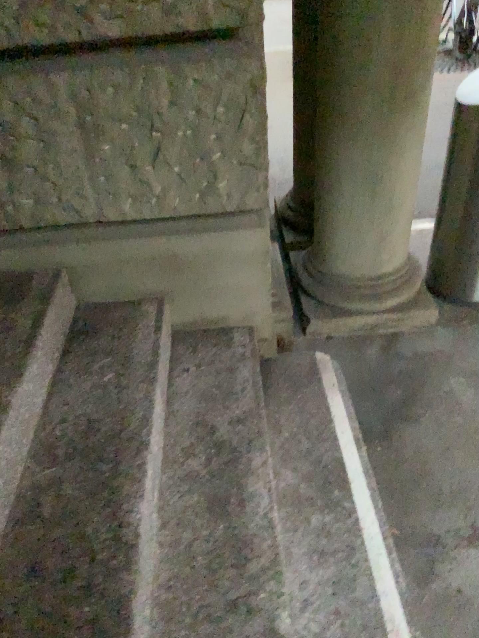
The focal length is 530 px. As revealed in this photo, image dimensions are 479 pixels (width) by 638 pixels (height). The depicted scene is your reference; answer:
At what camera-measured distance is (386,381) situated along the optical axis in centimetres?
209

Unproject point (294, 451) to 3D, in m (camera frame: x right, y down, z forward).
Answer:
(0.18, 0.44, 1.68)

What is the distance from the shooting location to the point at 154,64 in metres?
1.40

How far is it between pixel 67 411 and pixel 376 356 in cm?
130

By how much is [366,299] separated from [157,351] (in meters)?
1.06

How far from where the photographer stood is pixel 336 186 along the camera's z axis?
2113 millimetres

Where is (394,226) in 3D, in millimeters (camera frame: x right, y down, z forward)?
(641, -352, 2176)

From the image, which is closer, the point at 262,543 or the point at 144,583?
the point at 144,583

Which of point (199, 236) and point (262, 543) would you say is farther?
point (199, 236)

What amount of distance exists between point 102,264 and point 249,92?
73 cm

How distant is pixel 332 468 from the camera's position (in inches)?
64.1

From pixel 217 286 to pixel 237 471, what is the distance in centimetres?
67

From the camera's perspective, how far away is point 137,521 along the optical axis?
3.88ft

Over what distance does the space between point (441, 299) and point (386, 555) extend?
1.35 metres

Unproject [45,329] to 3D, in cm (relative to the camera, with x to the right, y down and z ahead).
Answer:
(-57, 5, 155)

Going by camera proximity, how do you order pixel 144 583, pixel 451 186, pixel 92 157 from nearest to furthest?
pixel 144 583, pixel 92 157, pixel 451 186

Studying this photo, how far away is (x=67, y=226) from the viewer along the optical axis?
169cm

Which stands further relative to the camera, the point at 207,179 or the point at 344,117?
the point at 344,117

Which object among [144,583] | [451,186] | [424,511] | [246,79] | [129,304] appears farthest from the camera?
[451,186]

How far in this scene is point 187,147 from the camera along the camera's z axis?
5.04 feet

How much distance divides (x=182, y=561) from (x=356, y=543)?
1.60 ft

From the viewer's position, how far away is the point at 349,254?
2.24m

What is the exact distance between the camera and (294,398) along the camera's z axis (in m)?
1.86
